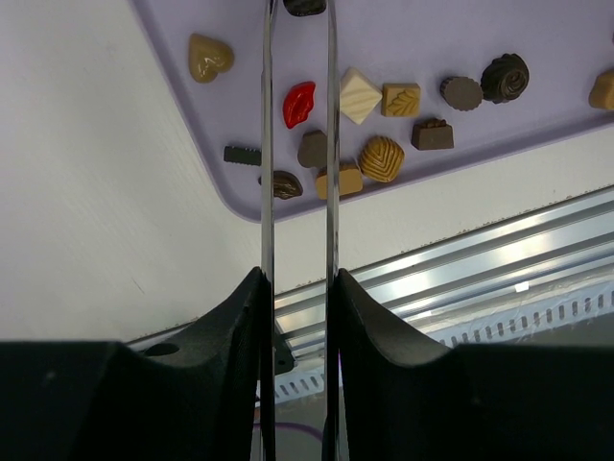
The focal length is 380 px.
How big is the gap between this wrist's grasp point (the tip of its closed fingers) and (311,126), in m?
0.142

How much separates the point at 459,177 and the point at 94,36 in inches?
10.37

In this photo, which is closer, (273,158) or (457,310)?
(273,158)

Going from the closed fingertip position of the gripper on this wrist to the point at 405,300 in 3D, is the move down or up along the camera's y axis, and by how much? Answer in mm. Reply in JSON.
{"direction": "down", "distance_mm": 42}

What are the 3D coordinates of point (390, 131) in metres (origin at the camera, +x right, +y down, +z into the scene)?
(0.057, -0.070, 0.259)

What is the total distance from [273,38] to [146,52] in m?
0.082

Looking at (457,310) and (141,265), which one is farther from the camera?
(457,310)

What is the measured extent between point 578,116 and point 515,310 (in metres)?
0.172

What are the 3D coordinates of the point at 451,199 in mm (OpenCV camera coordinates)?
(110, -26, 287)

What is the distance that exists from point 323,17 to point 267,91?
56mm

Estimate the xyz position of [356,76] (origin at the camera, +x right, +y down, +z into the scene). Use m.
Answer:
(0.030, -0.096, 0.232)

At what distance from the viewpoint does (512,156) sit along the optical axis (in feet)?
0.889

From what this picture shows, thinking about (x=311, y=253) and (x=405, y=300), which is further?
(x=405, y=300)

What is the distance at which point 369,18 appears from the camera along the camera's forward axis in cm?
22.8

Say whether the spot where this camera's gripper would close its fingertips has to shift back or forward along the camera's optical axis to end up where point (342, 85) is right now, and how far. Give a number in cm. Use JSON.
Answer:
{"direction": "forward", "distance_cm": 8.7}

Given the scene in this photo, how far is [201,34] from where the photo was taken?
0.231 m

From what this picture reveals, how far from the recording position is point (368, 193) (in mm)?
271

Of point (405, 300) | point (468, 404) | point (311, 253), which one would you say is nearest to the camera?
point (468, 404)

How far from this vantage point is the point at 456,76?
24.3cm

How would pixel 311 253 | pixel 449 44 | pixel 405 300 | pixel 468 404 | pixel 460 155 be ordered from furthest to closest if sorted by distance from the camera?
pixel 405 300 > pixel 311 253 > pixel 460 155 > pixel 449 44 > pixel 468 404

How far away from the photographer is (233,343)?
80mm

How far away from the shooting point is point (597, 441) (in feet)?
0.097

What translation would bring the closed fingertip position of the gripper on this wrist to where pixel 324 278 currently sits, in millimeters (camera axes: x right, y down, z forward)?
(18, 21, 174)

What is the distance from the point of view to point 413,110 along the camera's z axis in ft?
0.783

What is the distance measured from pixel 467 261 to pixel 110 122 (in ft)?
0.967

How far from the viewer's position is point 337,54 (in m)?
0.233

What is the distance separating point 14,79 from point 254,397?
0.273 metres
